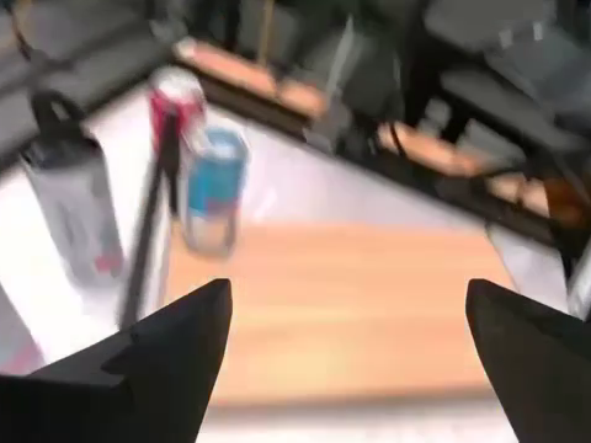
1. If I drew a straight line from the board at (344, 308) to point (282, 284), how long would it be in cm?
6.7 cm
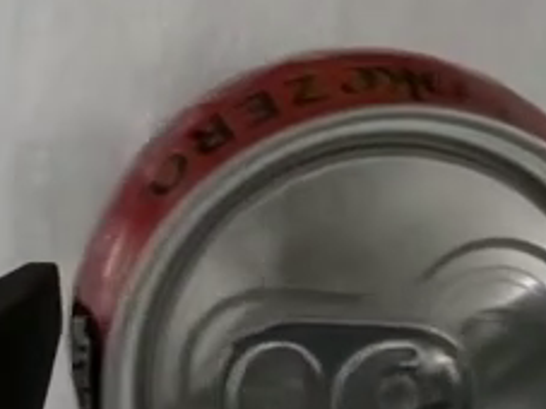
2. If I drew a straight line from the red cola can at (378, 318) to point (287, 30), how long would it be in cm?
12.0 cm
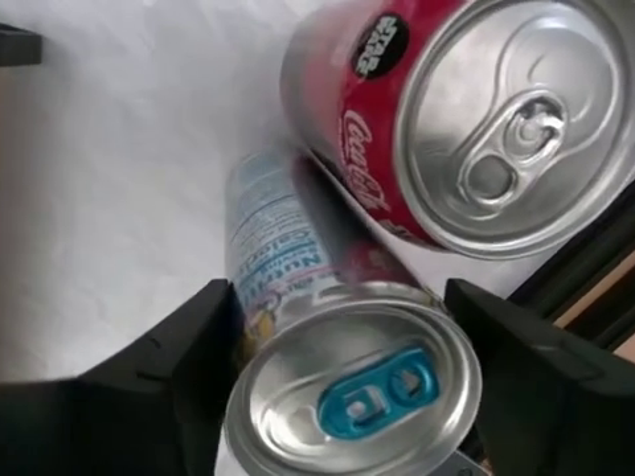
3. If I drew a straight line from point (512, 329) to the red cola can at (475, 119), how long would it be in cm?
4.1 cm
